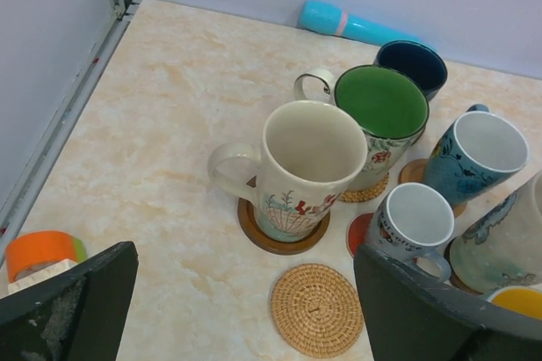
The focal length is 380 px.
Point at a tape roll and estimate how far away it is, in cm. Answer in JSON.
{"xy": [38, 249], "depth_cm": 35.4}
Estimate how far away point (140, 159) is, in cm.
47.5
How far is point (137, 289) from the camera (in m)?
0.398
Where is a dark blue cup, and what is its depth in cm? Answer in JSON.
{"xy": [408, 57], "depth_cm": 48.8}
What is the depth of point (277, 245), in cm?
42.7
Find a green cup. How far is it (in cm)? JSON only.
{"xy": [372, 92], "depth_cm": 42.8}
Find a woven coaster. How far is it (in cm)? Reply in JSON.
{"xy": [314, 305], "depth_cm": 40.2}
